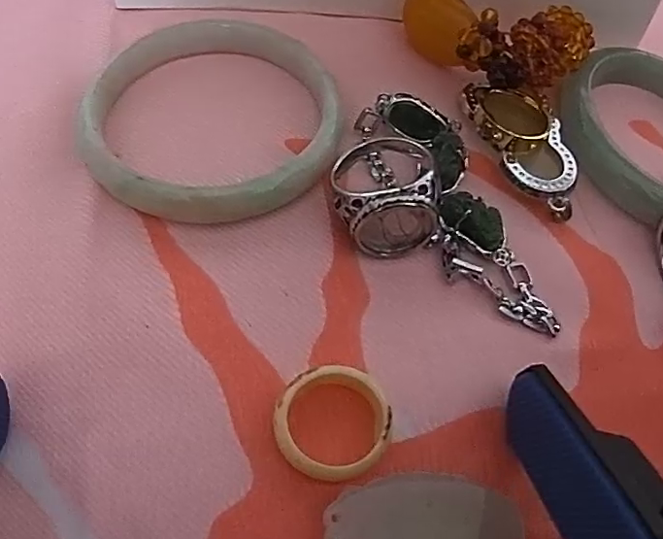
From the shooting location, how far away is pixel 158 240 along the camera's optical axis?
0.131 metres

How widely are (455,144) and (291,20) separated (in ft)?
0.226

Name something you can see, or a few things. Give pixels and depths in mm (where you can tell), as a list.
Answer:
- paler bangle [210, 132]
- gold-framed pendant [525, 137]: 147 mm
- yellow ring [333, 421]

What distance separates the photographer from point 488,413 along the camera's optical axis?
119 millimetres

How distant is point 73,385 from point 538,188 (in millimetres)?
116

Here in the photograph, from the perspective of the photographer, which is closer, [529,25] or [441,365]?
[441,365]

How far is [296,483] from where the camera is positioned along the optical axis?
0.107m

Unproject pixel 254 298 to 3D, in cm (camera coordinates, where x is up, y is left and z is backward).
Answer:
(-0.6, 1.6, -12.6)

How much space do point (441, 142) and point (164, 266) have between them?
74mm

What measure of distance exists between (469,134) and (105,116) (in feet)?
0.324

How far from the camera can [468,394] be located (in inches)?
4.74

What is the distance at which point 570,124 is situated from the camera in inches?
6.09

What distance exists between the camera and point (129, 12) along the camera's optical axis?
170 millimetres

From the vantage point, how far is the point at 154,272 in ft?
0.415

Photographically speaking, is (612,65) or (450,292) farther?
(612,65)

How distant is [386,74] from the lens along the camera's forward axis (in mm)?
165

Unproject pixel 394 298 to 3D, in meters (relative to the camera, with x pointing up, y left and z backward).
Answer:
(-0.006, -0.014, -0.130)
